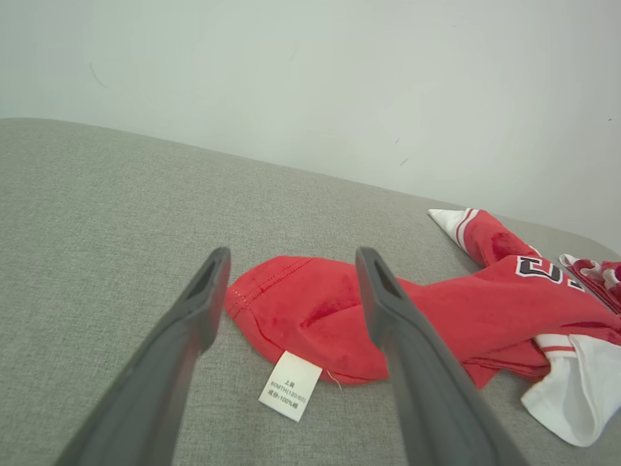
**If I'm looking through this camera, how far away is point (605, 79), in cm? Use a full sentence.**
Measured from the camera, point (605, 79) is 57.1 centimeters away.

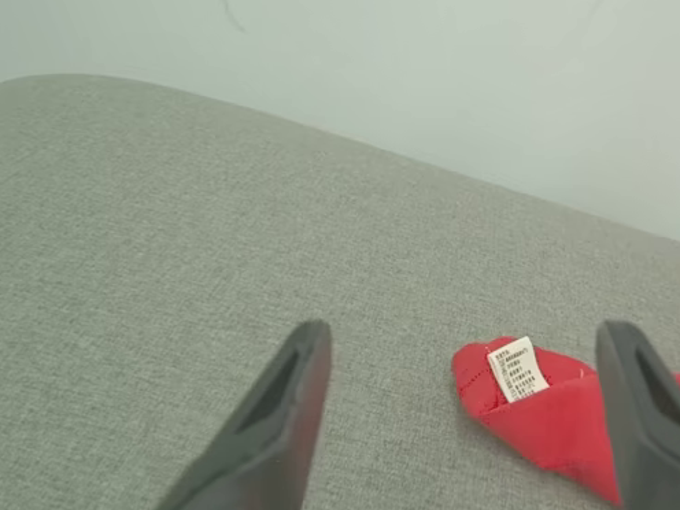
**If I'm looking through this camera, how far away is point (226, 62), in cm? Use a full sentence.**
Measured from the camera, point (226, 62) is 63.0 centimeters away.

